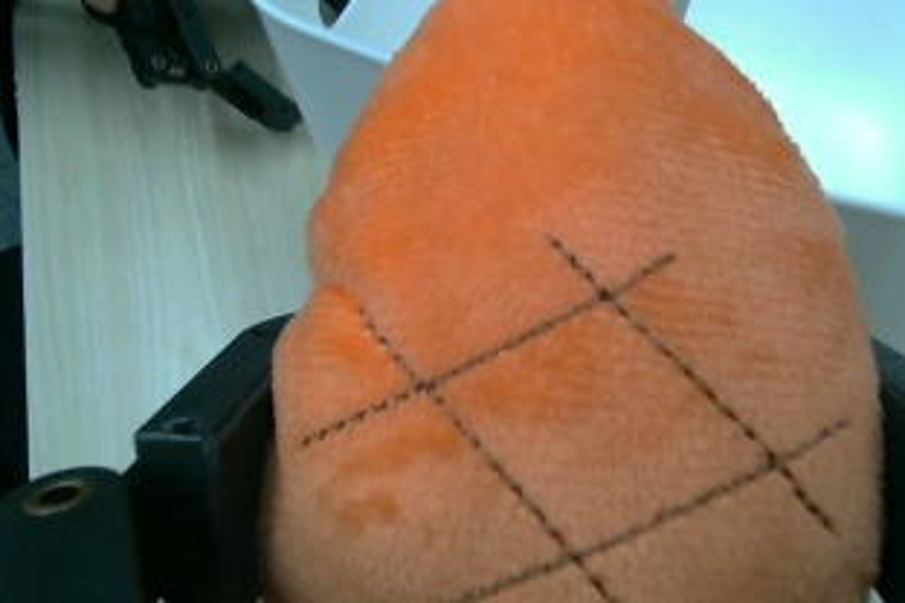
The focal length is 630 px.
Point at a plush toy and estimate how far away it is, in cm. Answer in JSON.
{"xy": [575, 473], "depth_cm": 5.5}
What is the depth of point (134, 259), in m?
0.296
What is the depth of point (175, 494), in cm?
6.3
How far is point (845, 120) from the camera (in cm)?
31.2
